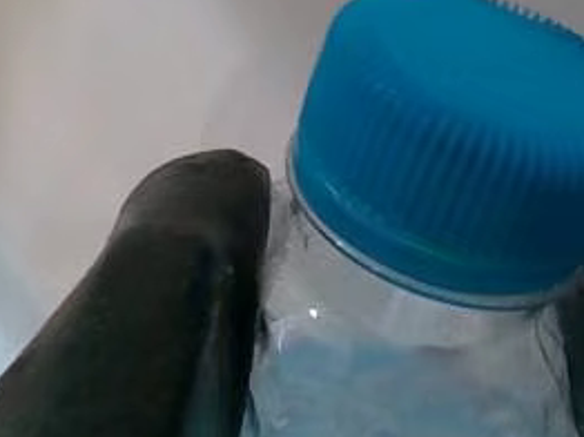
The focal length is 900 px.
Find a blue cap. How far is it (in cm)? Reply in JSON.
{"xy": [471, 152], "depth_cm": 6.9}
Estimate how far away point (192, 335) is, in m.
0.065
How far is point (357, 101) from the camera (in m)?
0.073
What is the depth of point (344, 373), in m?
0.082
